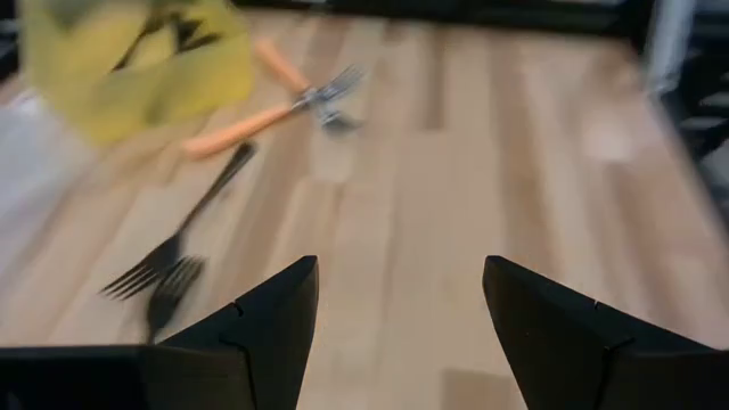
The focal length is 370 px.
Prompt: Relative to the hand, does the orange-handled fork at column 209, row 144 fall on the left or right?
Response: Left

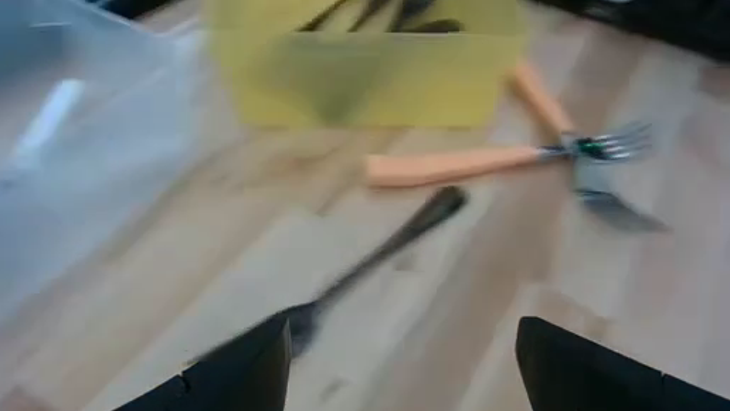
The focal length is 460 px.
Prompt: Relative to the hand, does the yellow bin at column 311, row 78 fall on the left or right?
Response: Left

